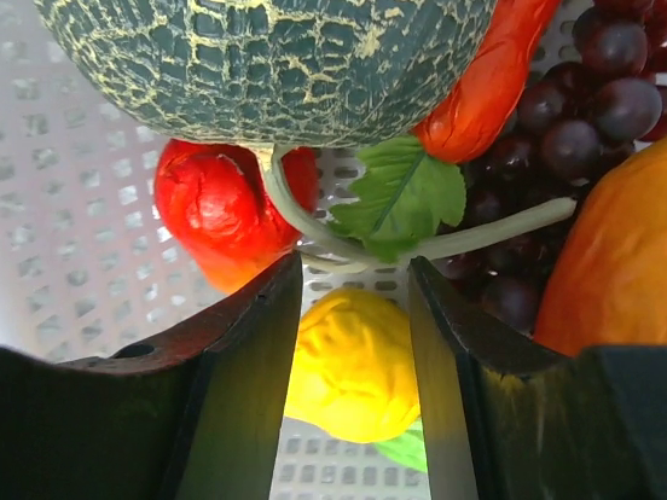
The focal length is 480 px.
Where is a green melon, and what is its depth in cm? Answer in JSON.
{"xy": [237, 32], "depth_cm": 8.2}
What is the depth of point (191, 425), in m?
0.062
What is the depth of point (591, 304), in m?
0.131
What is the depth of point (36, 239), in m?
0.143
